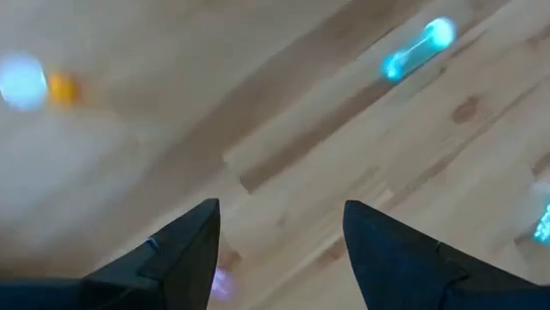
[request] Pixel column 268, row 114: more than 70 cm from the lens or not? Return a boolean.
[reply] False
[request] Tell me: pixel column 450, row 183 or pixel column 208, row 135, which is nearer the camera?
[reply] Pixel column 208, row 135.
[request] Find the depth of pixel column 159, row 257.
[reply] 6.4 cm.
[request] In this picture, how far from the camera is pixel column 315, row 58?
[reply] 30.1 cm.
[request] Please determine how far apart pixel column 31, row 255 and pixel column 315, row 58 are.
[reply] 29.9 cm.
[request] Estimate the camera's range to pixel column 31, row 255.
[reply] 26.2 cm.
[request] Say the depth of pixel column 31, row 8.
[reply] 24.3 cm.
[request] how far apart pixel column 208, row 135 and pixel column 31, row 8
[reply] 16.7 cm.
